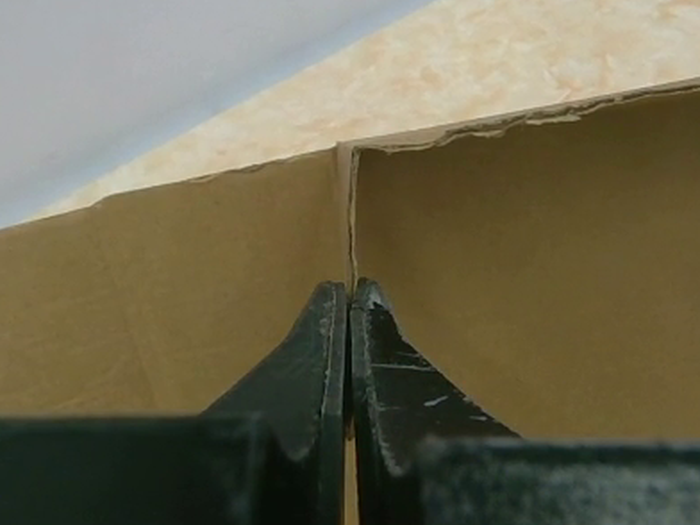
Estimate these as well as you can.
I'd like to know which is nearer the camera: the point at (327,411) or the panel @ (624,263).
the point at (327,411)
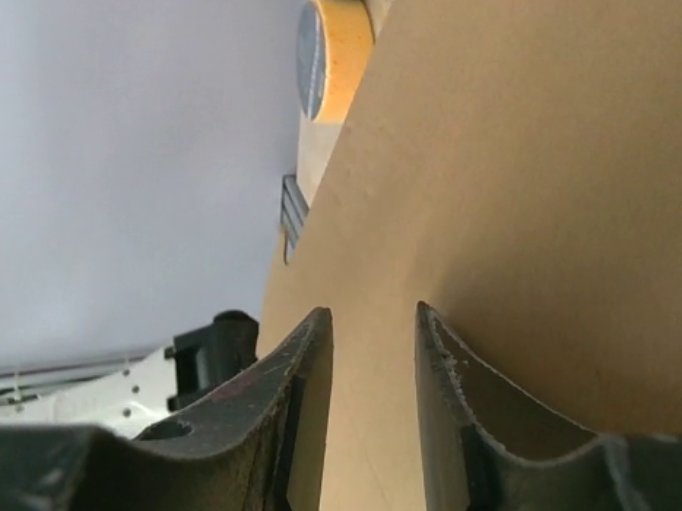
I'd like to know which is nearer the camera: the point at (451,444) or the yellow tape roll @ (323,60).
the point at (451,444)
